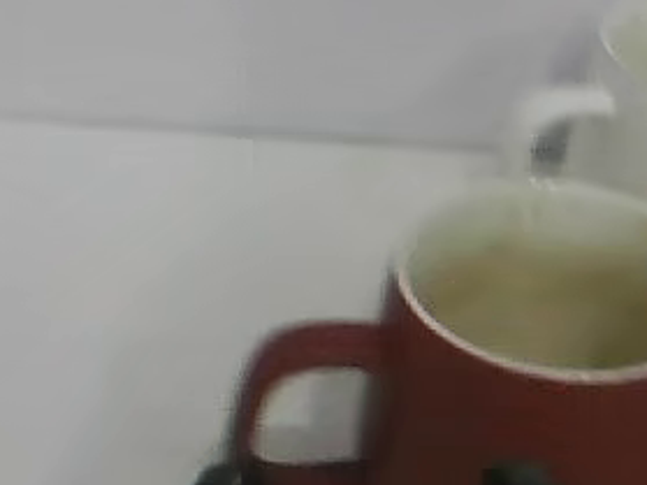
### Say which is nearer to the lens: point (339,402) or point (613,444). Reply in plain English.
Point (613,444), it seems.

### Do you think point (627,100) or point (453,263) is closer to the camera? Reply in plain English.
point (453,263)

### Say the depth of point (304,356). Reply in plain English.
It's roughly 27.0cm from the lens.

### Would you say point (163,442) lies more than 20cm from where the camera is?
Yes

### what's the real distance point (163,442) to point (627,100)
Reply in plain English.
Close to 17.4cm.

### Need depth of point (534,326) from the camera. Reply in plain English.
Roughly 29.9cm from the viewpoint.

